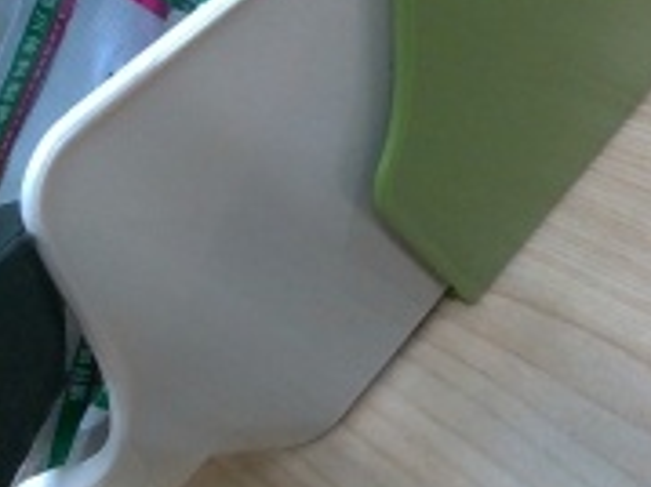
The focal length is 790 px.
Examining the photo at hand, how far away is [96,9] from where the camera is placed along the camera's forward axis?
15.9 cm

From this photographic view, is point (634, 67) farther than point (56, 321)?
Yes

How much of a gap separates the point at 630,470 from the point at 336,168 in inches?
3.81

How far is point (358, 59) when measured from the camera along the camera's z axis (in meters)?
0.11

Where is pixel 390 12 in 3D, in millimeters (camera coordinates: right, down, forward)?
(9, -33, 113)

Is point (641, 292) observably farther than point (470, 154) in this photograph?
Yes

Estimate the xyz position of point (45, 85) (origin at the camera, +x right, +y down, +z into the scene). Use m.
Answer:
(-0.057, -0.032, 0.158)

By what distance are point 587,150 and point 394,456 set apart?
0.10 meters

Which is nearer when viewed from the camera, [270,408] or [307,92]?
[307,92]

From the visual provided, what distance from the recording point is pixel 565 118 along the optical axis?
0.18 m

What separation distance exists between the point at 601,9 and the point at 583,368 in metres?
0.08

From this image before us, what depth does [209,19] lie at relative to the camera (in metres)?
0.08

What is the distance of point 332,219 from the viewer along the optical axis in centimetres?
12.9

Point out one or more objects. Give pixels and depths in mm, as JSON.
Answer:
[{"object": "box", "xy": [223, 263], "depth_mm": 103}]

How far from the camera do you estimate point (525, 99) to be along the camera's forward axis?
16.2cm

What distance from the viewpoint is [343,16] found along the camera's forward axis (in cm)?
9.6

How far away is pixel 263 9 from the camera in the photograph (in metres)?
0.09

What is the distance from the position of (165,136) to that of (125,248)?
0.045 ft
